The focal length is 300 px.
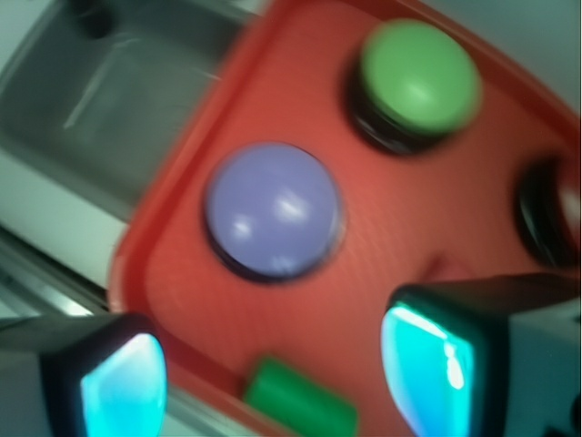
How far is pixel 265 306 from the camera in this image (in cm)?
18.6

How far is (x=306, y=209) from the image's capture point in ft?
0.521

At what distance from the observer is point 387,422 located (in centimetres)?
17.8

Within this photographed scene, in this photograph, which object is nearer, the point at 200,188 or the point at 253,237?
the point at 253,237

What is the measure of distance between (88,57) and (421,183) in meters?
0.253

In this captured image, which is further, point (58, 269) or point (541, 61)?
point (541, 61)

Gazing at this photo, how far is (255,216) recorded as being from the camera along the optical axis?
15.8cm

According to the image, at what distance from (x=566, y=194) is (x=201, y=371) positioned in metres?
0.253

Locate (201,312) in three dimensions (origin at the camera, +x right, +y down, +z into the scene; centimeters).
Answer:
(-4.6, 5.5, 18.4)

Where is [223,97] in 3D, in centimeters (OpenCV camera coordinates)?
(-3.4, -7.9, 18.9)

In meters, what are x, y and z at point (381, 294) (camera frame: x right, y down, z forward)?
(0.067, 0.045, 0.189)

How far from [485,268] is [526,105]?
0.423 ft

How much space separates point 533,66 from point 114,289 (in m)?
0.348

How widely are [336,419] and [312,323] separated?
0.053m

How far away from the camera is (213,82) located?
20.6 centimetres

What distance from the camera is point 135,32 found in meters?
0.209

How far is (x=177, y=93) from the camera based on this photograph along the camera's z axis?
0.205 meters

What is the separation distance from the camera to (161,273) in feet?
0.610

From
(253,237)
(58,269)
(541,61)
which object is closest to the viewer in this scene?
(253,237)

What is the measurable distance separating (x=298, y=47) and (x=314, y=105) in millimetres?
46

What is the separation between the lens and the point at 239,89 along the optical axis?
198mm

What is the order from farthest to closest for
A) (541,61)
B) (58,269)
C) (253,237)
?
(541,61) > (58,269) > (253,237)

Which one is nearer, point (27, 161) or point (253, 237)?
point (253, 237)
